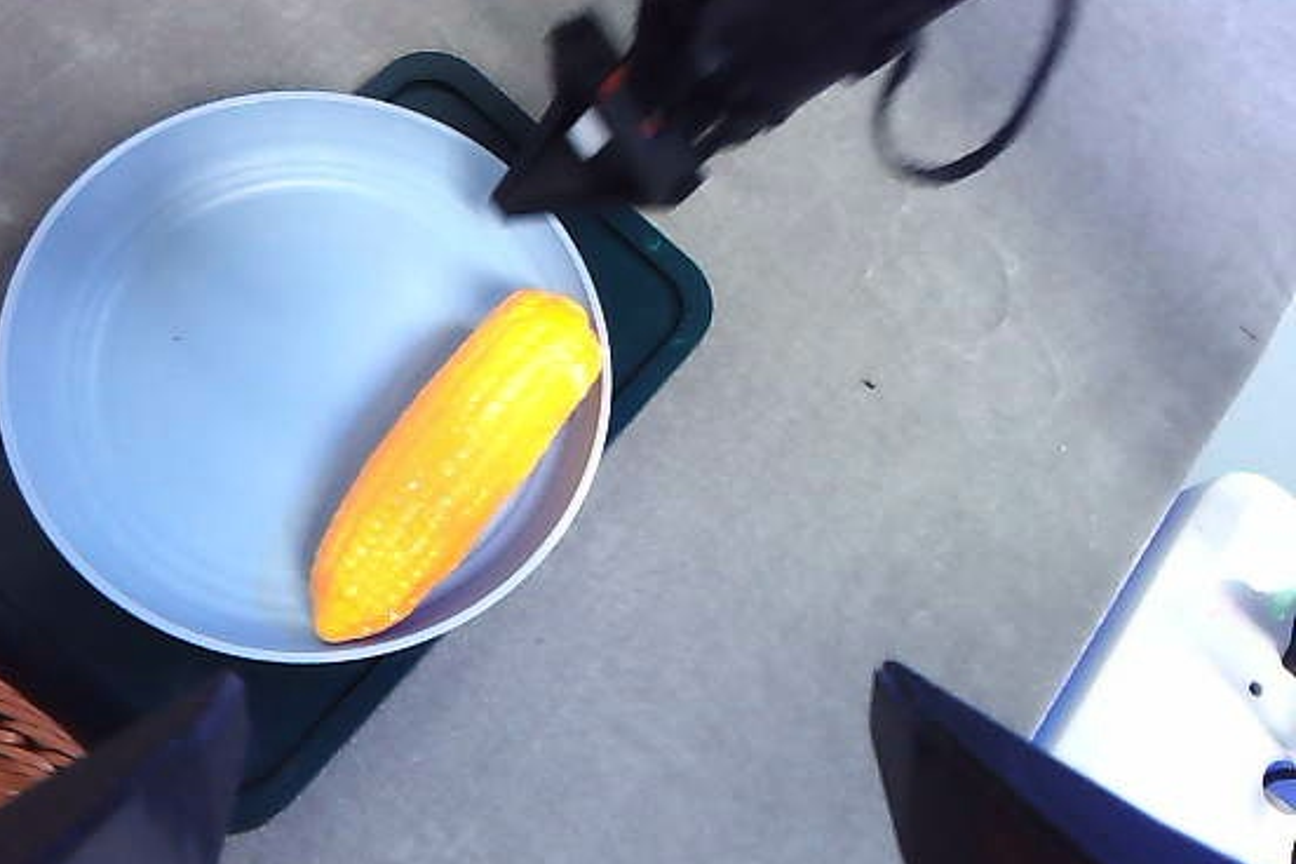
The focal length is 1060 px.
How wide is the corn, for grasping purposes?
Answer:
45 millimeters
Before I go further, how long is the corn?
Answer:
141 millimeters
